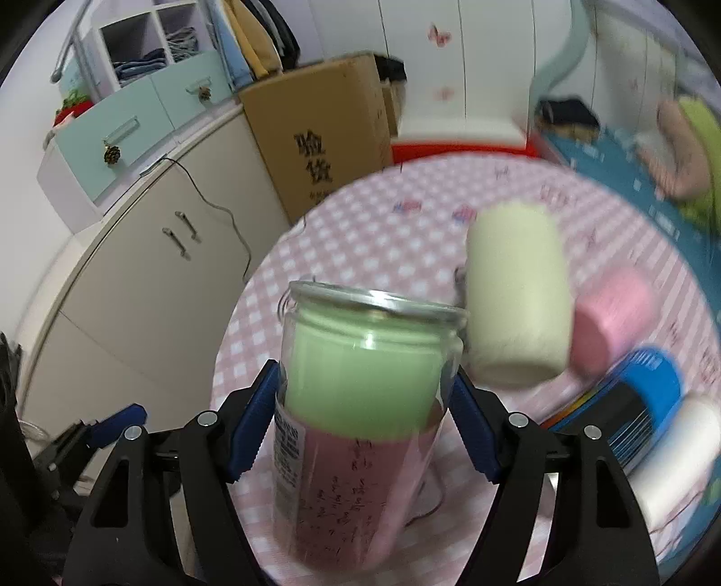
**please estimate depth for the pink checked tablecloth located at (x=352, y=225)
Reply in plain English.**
Roughly 0.302 m from the viewpoint.

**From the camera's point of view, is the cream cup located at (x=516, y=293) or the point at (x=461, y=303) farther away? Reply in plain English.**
The point at (x=461, y=303).

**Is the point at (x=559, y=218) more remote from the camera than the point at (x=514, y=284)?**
Yes

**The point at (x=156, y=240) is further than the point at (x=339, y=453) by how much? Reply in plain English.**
Close to 0.492 m.

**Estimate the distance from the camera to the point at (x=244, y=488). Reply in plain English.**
Depth: 0.152 m.

